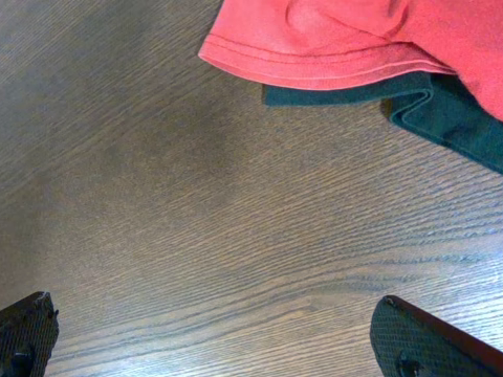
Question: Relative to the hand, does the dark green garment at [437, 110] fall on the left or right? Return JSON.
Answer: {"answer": "right"}

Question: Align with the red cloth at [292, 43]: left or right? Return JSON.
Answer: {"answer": "right"}

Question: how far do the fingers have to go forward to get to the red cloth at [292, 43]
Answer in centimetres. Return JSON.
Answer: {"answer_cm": 16.0}

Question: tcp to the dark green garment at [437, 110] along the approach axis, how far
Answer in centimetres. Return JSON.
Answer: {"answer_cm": 11.7}

